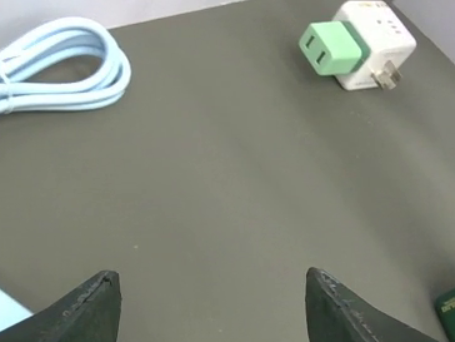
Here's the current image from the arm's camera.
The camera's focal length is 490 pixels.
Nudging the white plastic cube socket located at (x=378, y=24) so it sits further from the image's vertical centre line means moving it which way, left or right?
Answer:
right
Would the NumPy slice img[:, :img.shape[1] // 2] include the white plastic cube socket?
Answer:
no
